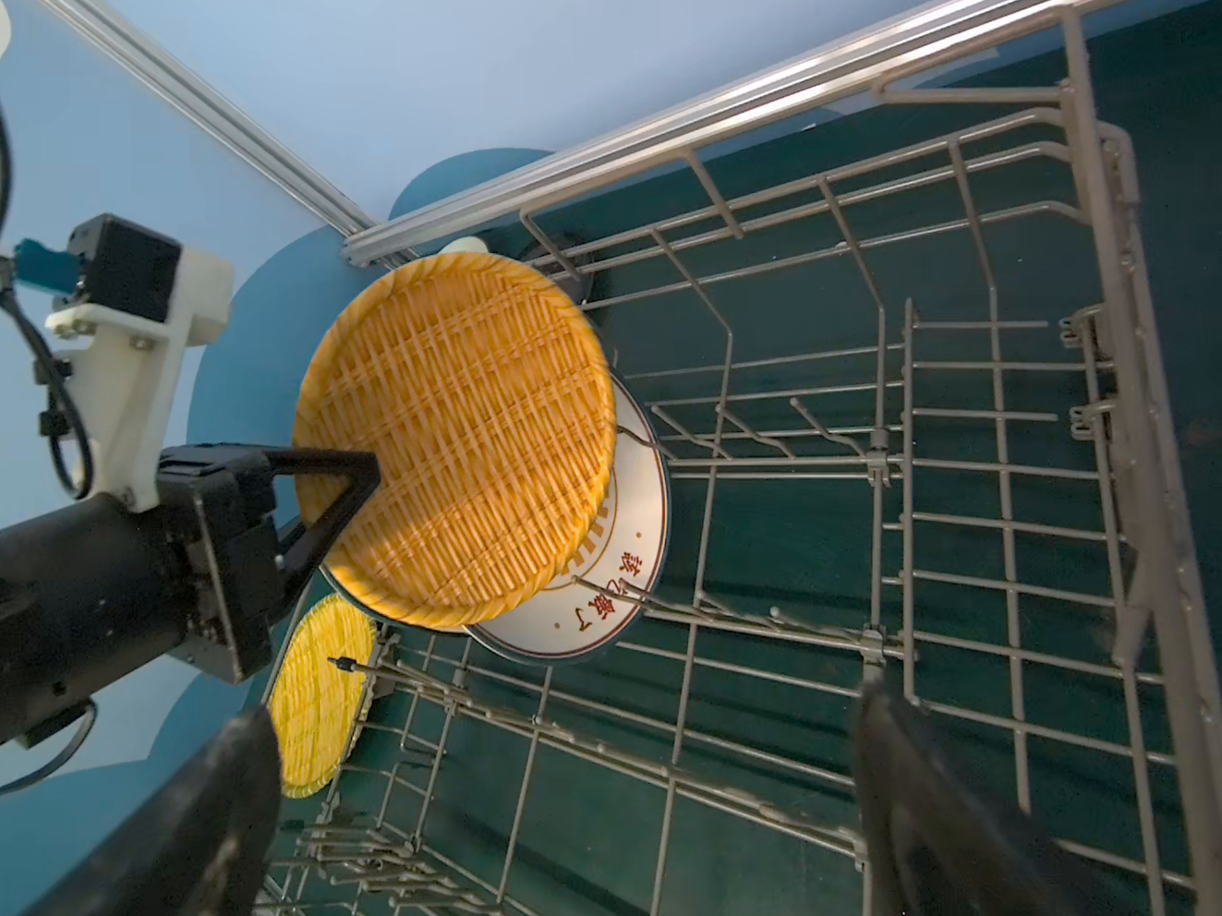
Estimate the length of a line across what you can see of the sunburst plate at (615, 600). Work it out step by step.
Actual size ≈ 15.7 cm
Opposite edges: (532, 661), (656, 447)
Size in the image = √((656 − 532)² + (661 − 447)²) = 247 px
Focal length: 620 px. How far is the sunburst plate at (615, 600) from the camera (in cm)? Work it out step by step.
Depth = focal length × actual size / size in the image = 620 × 15.7 / 247 = 39.4 cm
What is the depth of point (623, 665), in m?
0.446
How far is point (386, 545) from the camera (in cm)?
29.5
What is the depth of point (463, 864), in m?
0.461
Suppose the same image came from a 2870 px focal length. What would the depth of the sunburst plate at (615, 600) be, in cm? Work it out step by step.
Depth = focal length × actual size / size in the image = 2870 × 15.7 / 247 = 182.4 cm
